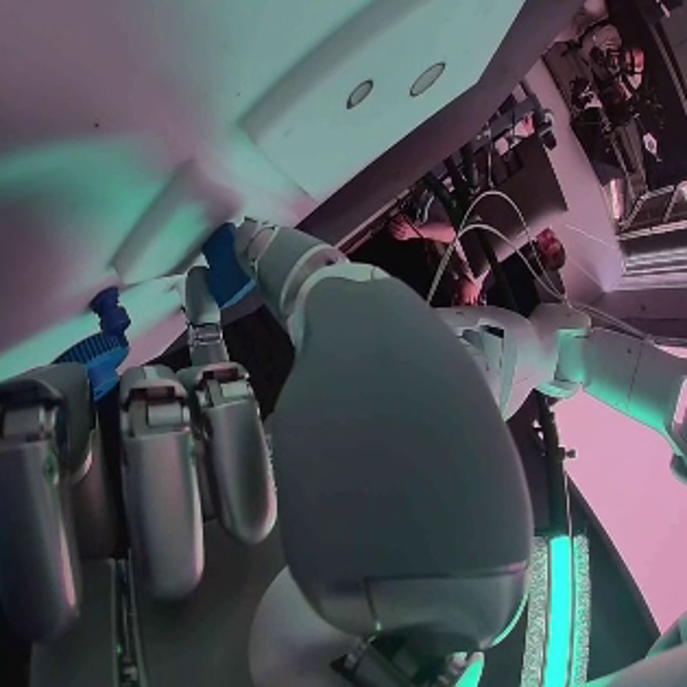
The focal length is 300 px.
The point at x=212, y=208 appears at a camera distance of 11 cm.
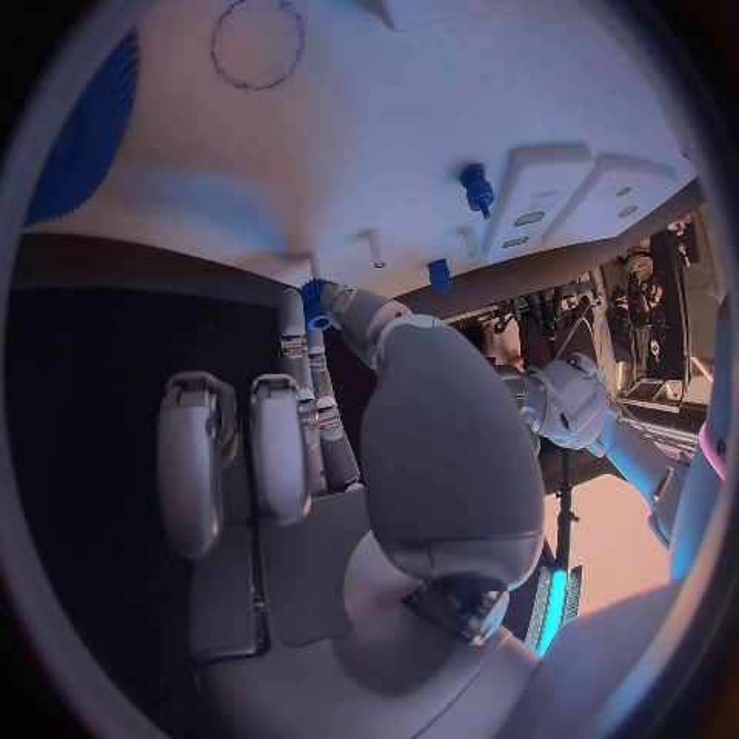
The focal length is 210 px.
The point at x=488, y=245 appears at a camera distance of 15 cm.
